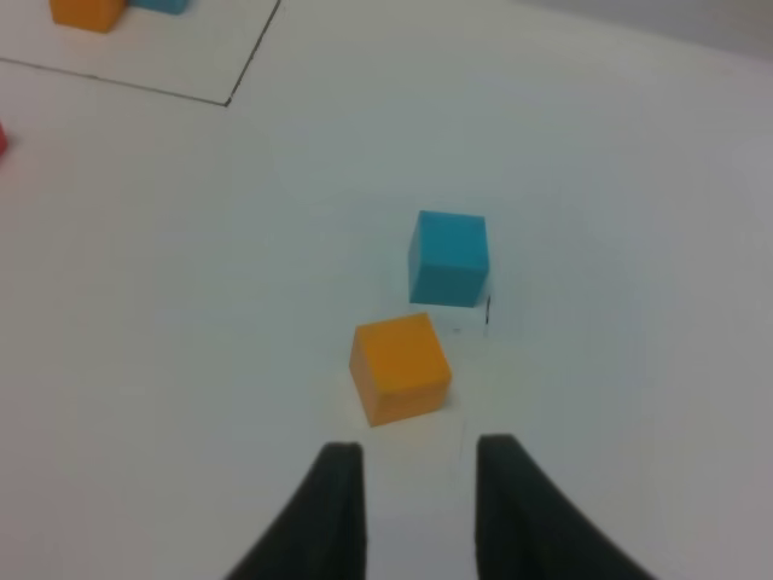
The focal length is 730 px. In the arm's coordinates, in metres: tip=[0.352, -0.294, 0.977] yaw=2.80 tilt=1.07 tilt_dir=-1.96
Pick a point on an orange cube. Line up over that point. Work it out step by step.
Orange cube: at (401, 369)
Going straight down, the gripper lands: below the picture
Error right in the picture ≈ 0.023 m
Error up in the picture ≈ 0.150 m
Picture right, in the arm's axes = (cos(yaw), sin(yaw)) = (cos(2.80), sin(2.80)) = (-0.942, 0.335)
Picture up, in the arm's axes = (-sin(yaw), cos(yaw)) = (-0.335, -0.942)
Move = error right * picture right + error up * picture up = 0.023 * (-0.942, 0.335) + 0.150 * (-0.335, -0.942) = (-0.072, -0.134) m
Goal = tip + move = (0.352, -0.294) + (-0.072, -0.134) = (0.280, -0.428) m
Length of the move = sqrt((-0.072)^2 + (-0.134)^2) = 0.152 m
Lined up before moving (within 0.02 m)? 0.152 >= 0.02, so no
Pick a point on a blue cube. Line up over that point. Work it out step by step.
Blue cube: at (449, 256)
Going straight down, the gripper lands: below the picture
Error right in the picture ≈ 0.052 m
Error up in the picture ≈ 0.227 m
Picture right, in the arm's axes = (cos(yaw), sin(yaw)) = (cos(2.80), sin(2.80)) = (-0.942, 0.335)
Picture up, in the arm's axes = (-sin(yaw), cos(yaw)) = (-0.335, -0.942)
Move = error right * picture right + error up * picture up = 0.052 * (-0.942, 0.335) + 0.227 * (-0.335, -0.942) = (-0.125, -0.196) m
Goal = tip + move = (0.352, -0.294) + (-0.125, -0.196) = (0.227, -0.490) m
Length of the move = sqrt((-0.125)^2 + (-0.196)^2) = 0.232 m
Lined up before moving (within 0.02 m)? 0.232 >= 0.02, so no
